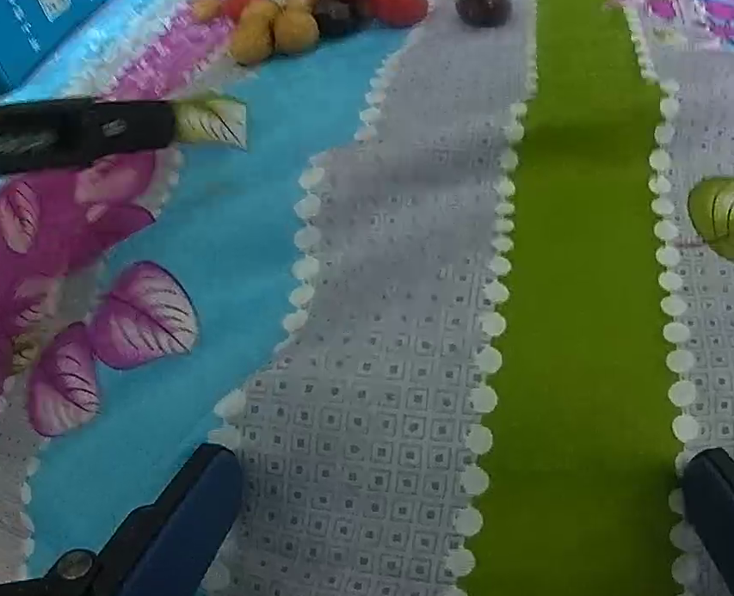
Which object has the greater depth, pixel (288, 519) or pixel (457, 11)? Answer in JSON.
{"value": "pixel (457, 11)"}

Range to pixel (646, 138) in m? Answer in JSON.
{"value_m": 0.146}

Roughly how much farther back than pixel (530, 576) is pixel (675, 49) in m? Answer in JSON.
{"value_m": 0.086}

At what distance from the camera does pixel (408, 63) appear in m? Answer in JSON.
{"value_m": 0.208}

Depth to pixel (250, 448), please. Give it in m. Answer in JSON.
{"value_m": 0.125}

